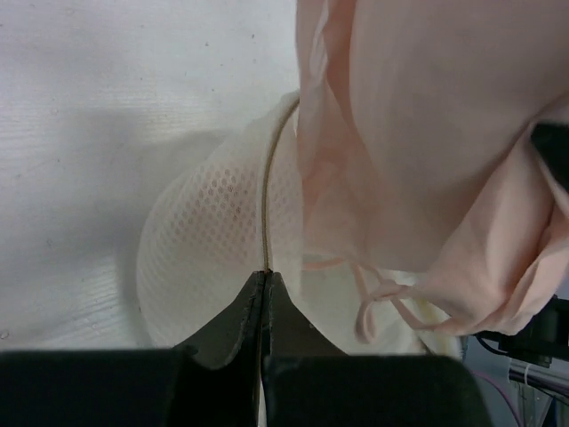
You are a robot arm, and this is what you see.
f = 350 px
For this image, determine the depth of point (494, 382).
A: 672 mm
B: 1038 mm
A
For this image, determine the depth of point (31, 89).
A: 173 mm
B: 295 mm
A
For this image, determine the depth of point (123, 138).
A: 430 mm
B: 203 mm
B
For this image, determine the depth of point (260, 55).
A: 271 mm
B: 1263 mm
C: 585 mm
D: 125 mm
A
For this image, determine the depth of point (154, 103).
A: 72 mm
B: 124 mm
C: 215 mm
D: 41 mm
C
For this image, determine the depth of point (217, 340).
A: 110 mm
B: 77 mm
B
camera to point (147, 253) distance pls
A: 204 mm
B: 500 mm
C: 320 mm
A
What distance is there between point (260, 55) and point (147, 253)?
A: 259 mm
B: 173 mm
B
